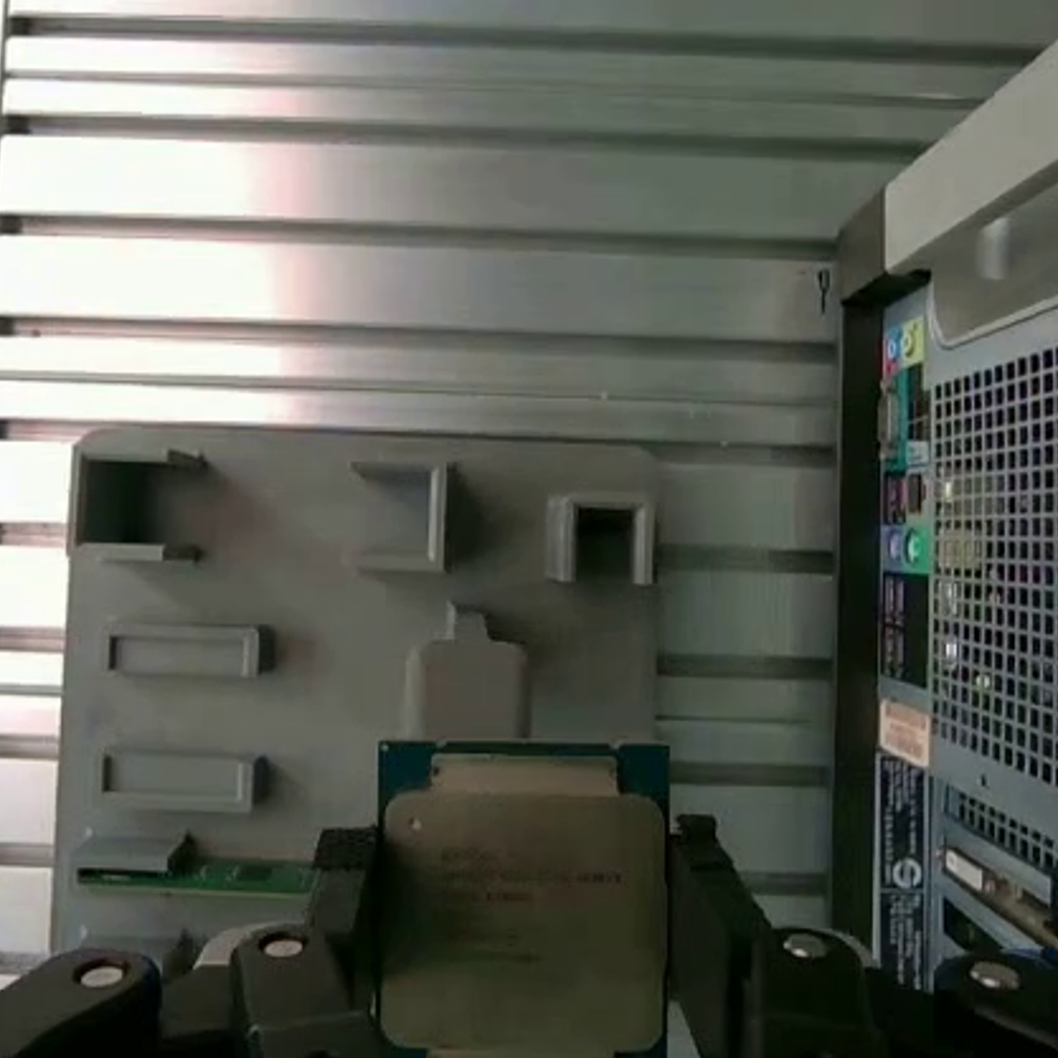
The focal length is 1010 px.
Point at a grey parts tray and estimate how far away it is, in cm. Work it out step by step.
Pixel: (290, 600)
Endpoints: (64, 684), (652, 705)
Size in pixels = sqrt((652 - 64)^2 + (705 - 684)^2) = 588 px
Physical size ≈ 21.2 cm
Depth = focal length * physical size / size in pixels = 1010 * 21.2 / 588 = 36.4 cm
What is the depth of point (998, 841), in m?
0.289
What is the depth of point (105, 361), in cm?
37.8
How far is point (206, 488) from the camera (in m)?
0.367
